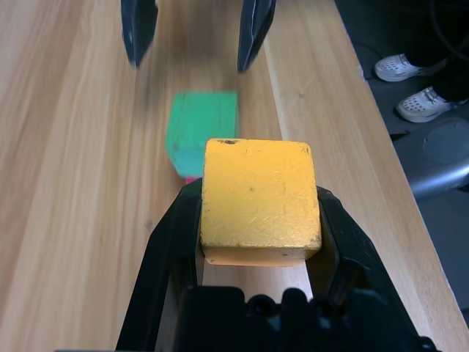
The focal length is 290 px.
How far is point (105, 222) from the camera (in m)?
0.222
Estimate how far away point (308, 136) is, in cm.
24.9
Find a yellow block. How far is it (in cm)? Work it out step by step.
Location: (260, 200)
Opposite edges: (201, 200), (318, 205)
Size in the image = sqrt((318 - 201)^2 + (205 - 200)^2) = 117 px
Real size: about 3.7 cm
Distance from the camera = focal length * real size / size in the image = 290 * 3.7 / 117 = 9.2 cm
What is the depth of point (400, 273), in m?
0.191
